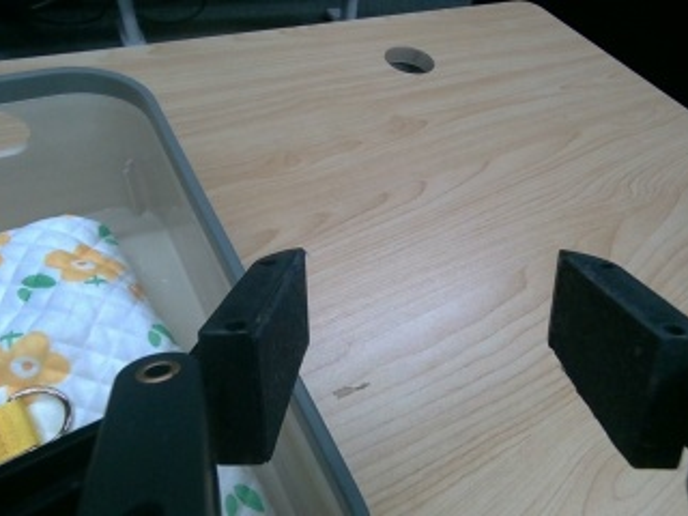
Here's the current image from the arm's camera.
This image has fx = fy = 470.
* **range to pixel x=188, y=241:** 0.23 m
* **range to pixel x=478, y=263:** 0.30 m
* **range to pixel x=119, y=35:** 1.56 m
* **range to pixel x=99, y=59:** 0.39 m
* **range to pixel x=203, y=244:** 0.20 m
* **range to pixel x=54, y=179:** 0.26 m
